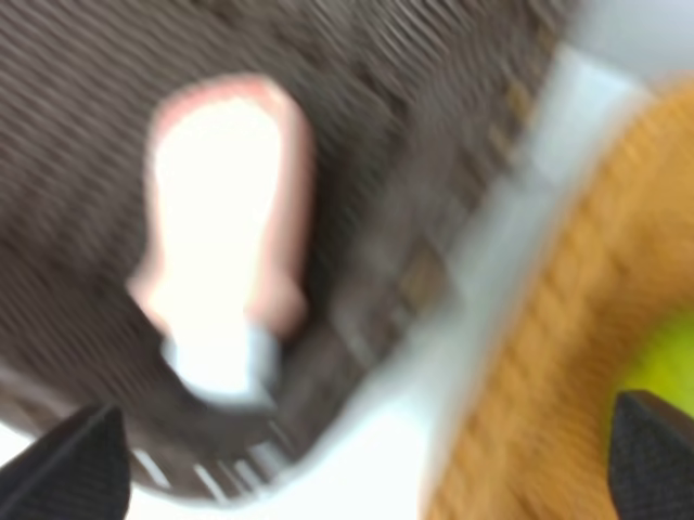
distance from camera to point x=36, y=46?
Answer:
28.7 cm
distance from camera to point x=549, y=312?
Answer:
21.3 cm
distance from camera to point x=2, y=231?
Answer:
27.6 cm
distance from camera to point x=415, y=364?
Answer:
26.9 cm
